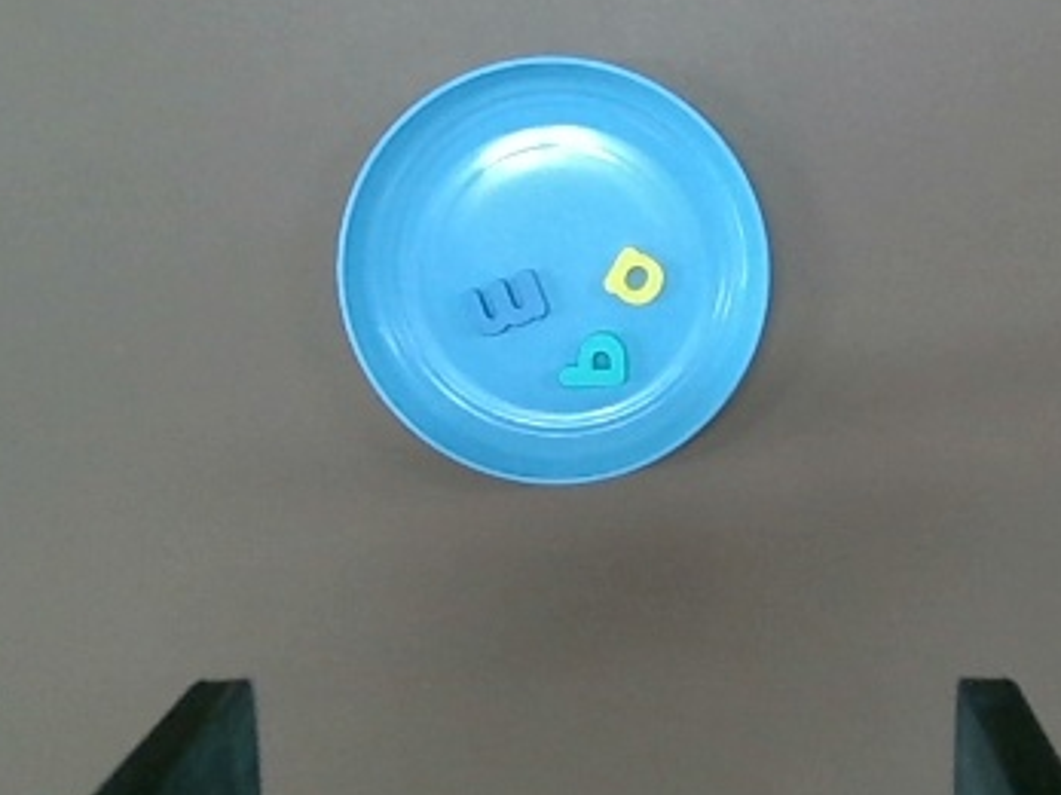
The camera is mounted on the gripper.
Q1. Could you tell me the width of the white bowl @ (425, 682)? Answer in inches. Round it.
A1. Not found

